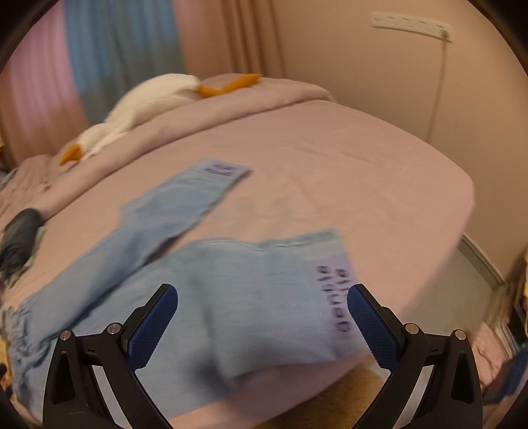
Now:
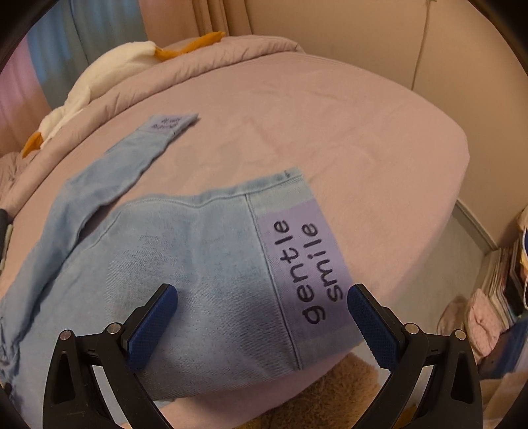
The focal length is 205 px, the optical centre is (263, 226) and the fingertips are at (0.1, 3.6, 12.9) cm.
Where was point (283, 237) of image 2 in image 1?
[324, 277]
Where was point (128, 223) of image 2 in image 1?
[205, 257]
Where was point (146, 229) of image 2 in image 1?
[223, 264]
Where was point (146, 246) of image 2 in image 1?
[222, 277]
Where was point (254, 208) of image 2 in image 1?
[304, 255]
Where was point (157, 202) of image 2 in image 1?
[230, 244]
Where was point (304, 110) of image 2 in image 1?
[339, 172]
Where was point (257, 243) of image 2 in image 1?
[306, 280]
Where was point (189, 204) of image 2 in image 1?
[255, 248]
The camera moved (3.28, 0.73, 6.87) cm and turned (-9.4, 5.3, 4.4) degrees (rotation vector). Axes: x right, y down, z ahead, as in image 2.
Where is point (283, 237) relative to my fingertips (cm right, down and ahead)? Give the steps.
In image 1: (324, 277)
Lens distortion: too large to triangulate
Depth ~ 14.4 cm
Right of the camera = (x - centre x) * depth / focal length = (283 - 263) * 14.4 / 205 = 1.4 cm
Down from the camera = (y - centre y) * depth / focal length = (237 - 226) * 14.4 / 205 = 0.8 cm
Offset = (right, down, depth) - fingertips = (1.4, 0.8, 14.4) - (0.1, 3.6, 12.9) = (1.3, -2.8, 1.5) cm
If I closed now, would that point be between the fingertips? no
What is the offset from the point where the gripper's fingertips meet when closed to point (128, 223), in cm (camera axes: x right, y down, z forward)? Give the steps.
In image 1: (205, 257)
Lens distortion: too large to triangulate
Depth ~ 15.4 cm
Right of the camera ~ -12.0 cm
Down from the camera ~ -0.3 cm
Offset = (right, down, depth) - fingertips = (-12.0, -0.3, 15.4) - (0.1, 3.6, 12.9) = (-12.1, -3.9, 2.5) cm
If I closed now, would that point be between the fingertips? no
